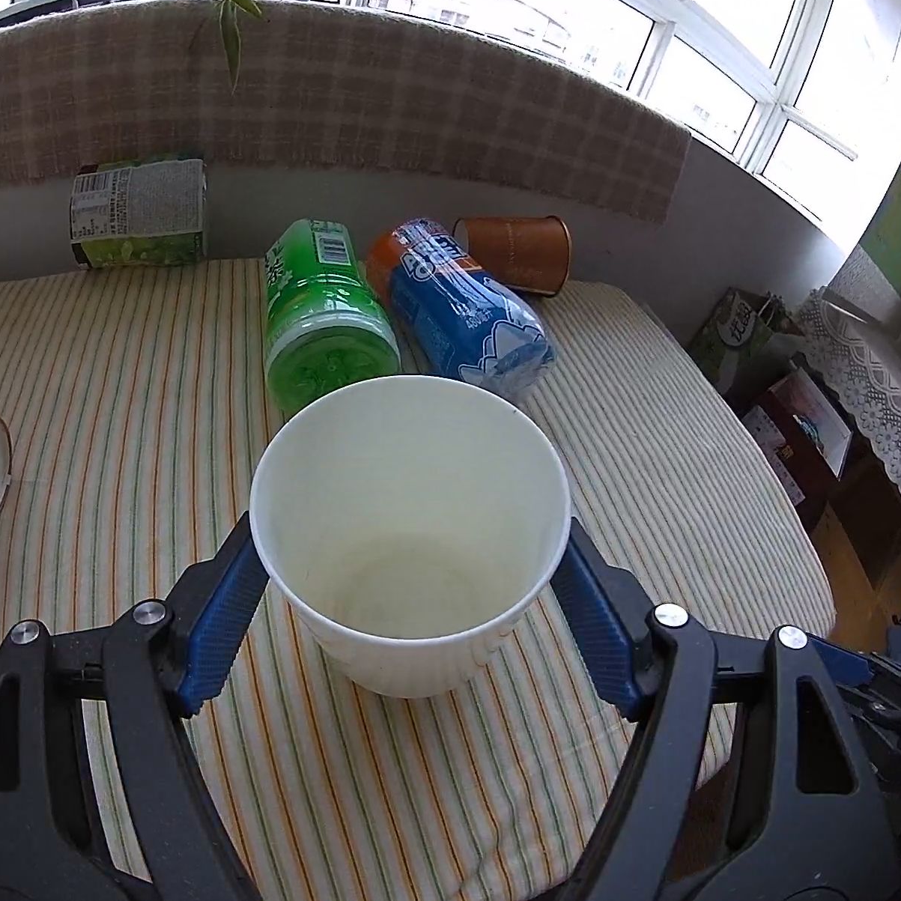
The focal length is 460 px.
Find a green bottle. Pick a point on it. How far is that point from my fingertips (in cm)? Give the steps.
Where the fingertips would meet: at (402, 527), depth ≈ 13.1 cm
Green bottle: at (327, 339), depth ≈ 20.0 cm
Forward = object depth - fingertip depth = 20.0 - 13.1 = 6.9 cm
Right of the fingertips ≈ -3.3 cm
Down from the fingertips ≈ -6.4 cm
Total distance = sqrt(forward^2 + right^2 + down^2) = sqrt(6.9^2 + (-3.3)^2 + (-6.4)^2) = 10.0 cm
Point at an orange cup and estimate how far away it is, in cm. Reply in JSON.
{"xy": [523, 252], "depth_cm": 34.4}
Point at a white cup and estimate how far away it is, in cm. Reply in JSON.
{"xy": [410, 505], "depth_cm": 14.5}
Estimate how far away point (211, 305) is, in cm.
28.1
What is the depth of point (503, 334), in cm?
23.4
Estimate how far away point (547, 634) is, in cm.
18.9
